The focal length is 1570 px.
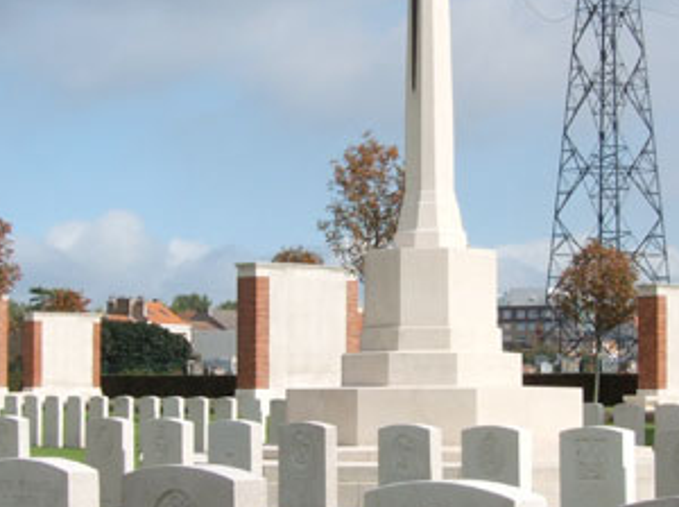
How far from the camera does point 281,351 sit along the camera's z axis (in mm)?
34732

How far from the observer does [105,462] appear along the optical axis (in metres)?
14.0

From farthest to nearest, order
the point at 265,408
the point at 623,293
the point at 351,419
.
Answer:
the point at 623,293 → the point at 265,408 → the point at 351,419

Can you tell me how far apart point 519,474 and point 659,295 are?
873 inches

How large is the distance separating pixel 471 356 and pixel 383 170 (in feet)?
75.6

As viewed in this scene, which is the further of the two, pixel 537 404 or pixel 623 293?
pixel 623 293

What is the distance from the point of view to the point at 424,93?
56.0 feet

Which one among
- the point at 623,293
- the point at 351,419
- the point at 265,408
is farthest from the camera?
the point at 623,293

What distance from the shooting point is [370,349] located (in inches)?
683

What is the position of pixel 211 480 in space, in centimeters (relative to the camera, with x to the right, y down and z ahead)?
(-43, 77, 529)

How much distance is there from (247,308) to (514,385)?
17914 mm

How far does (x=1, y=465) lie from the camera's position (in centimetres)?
598

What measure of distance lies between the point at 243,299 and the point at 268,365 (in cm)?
154

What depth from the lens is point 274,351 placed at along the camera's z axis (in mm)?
34611

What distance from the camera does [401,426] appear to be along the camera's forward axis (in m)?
11.3

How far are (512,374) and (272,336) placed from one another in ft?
58.1

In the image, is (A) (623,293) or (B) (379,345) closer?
(B) (379,345)

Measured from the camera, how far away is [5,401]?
32080 mm

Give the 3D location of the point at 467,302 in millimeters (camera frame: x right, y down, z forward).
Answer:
(1403, 536, 17229)

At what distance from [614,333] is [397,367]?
36.0 meters

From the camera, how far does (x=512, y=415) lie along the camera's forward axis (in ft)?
54.7

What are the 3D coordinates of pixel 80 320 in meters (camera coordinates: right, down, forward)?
(-6.94, 1.80, 42.33)
